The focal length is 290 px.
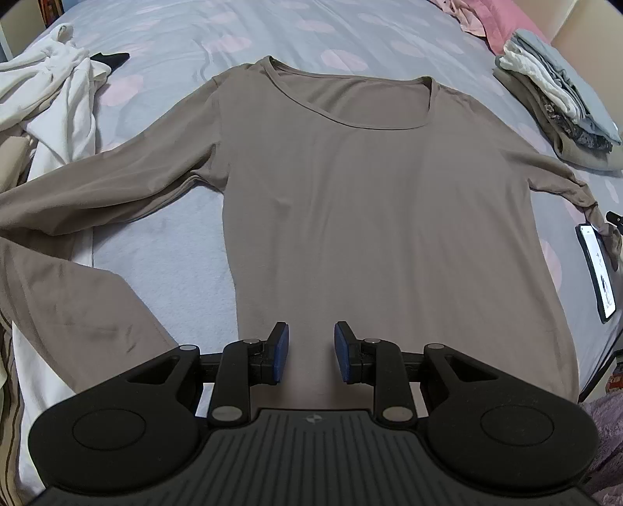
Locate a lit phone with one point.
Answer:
[596,272]

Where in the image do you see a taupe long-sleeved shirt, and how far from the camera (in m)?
[350, 202], 0.248 m

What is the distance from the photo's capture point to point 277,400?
0.590ft

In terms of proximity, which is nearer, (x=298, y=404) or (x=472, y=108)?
(x=298, y=404)

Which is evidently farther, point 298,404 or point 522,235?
point 522,235

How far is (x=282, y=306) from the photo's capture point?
0.204 meters

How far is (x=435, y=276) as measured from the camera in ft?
0.769

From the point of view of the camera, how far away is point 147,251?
0.685 ft

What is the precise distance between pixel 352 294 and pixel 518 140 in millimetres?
391

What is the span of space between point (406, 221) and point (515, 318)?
0.481 feet

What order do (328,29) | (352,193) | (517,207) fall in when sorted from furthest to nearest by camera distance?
(328,29) → (517,207) → (352,193)

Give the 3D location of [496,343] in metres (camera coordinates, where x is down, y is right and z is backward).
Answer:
(0.075, 0.166, -0.217)

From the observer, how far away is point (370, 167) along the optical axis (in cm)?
26.6

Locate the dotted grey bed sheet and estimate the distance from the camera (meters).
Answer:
[163, 249], 0.212 meters

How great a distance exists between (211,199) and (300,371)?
0.509 feet

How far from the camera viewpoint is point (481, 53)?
1.691 ft

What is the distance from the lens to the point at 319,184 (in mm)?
249

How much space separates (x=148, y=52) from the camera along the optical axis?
0.327m

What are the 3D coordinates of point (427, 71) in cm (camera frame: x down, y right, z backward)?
(-32.5, 19.7, -39.2)

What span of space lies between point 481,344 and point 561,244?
0.749 ft
